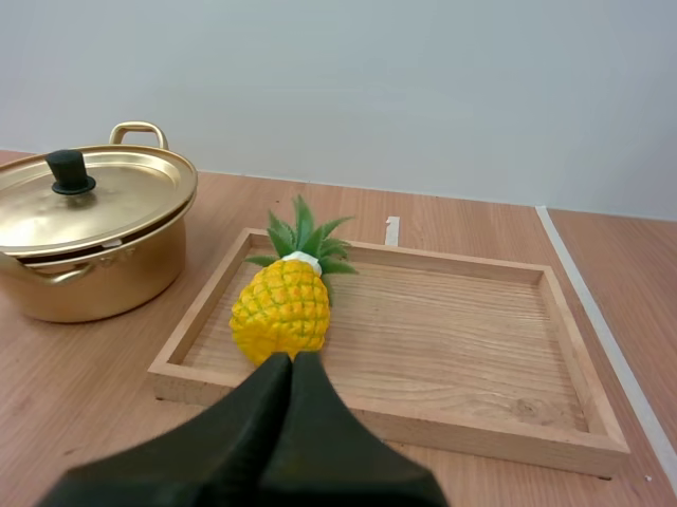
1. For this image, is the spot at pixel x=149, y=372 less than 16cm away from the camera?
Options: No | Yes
No
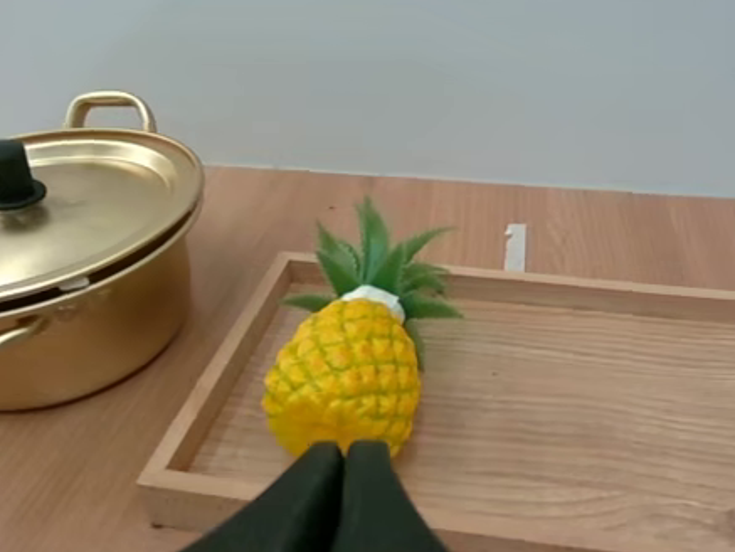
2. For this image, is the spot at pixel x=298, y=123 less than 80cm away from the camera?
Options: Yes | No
Yes
